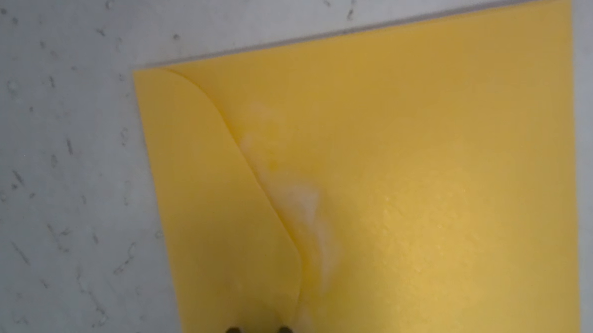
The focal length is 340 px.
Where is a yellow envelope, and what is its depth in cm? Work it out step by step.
Pixel: (362, 166)
Opposite edges: (173, 278), (575, 208)
Apparent span = sqrt((575 - 173)^2 + (278 - 208)^2) = 408 px
True span: about 11.2 cm
Depth = focal length * true span / apparent span = 340 * 11.2 / 408 = 9.3 cm
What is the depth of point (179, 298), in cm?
9.8
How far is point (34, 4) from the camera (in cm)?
9.0
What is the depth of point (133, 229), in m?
0.10
